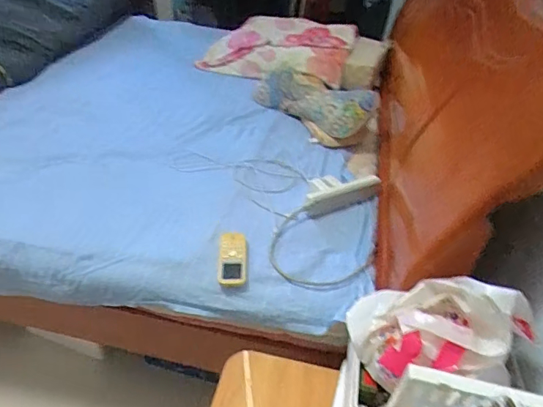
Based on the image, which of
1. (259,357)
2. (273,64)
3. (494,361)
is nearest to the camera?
(494,361)

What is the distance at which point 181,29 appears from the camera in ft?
6.004

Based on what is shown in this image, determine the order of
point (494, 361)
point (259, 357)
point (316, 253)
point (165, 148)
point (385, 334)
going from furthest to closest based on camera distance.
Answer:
1. point (165, 148)
2. point (316, 253)
3. point (259, 357)
4. point (385, 334)
5. point (494, 361)

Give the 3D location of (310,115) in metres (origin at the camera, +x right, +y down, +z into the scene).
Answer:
(0.117, -0.266, 1.332)

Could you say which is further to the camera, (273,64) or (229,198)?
(273,64)

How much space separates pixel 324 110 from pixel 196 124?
1.270ft

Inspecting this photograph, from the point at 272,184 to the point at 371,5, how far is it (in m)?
1.354

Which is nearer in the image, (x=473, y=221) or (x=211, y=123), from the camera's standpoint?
(x=473, y=221)

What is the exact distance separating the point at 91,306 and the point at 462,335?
0.715 m

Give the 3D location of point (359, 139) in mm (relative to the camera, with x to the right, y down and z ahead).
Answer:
(249, -181, 1250)

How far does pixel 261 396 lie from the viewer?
75.2 centimetres

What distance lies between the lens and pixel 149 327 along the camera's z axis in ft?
3.108

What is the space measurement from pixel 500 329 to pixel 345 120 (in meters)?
0.765

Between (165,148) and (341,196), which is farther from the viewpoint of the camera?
(165,148)

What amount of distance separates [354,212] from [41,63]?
1368 millimetres

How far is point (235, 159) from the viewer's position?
3.896 ft

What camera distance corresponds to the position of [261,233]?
0.976m

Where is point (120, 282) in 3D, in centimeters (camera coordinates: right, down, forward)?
(-30.2, 15.7, 88.4)

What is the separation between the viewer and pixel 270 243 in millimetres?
948

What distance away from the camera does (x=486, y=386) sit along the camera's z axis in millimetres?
464

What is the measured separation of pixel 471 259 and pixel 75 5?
1.865 metres

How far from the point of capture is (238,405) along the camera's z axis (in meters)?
0.733

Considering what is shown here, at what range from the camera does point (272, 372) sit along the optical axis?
0.785 metres
